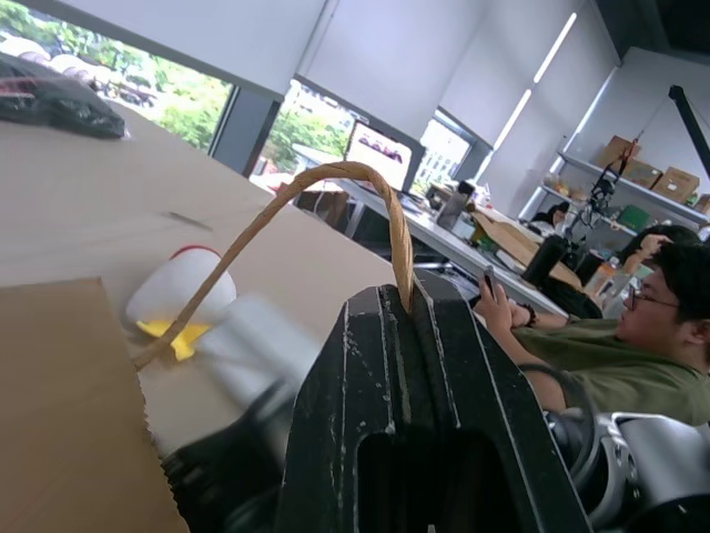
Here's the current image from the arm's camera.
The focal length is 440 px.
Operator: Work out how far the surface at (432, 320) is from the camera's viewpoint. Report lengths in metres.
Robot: I'd estimate 0.070 m.
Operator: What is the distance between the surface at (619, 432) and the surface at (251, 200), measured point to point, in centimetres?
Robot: Straight line: 52.7 cm.
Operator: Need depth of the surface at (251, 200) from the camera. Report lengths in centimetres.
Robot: 63.8 cm or so.
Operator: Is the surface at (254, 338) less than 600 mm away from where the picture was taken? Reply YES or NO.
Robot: YES
